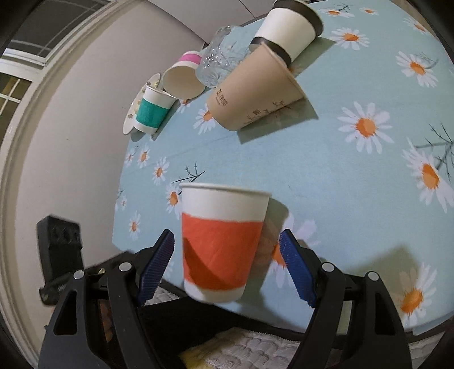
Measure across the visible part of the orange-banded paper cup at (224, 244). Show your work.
Actual span ≈ 5.6 cm
Edge pixels: (182, 239), (256, 249)
Span in pixels = √((256 - 182)² + (249 - 239)²) = 75 px
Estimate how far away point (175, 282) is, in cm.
21.2
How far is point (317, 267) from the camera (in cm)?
7.1
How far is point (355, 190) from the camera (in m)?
0.110
